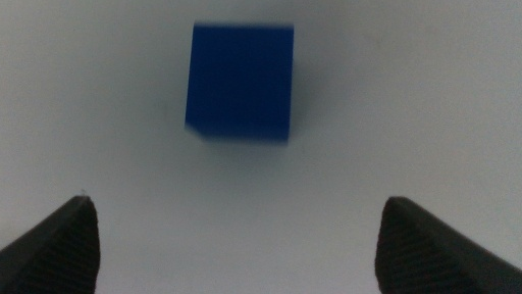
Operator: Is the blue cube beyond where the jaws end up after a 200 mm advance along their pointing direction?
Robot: No
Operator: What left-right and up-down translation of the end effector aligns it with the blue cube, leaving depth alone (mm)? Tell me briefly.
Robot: 8 mm to the right and 10 mm up should do it.
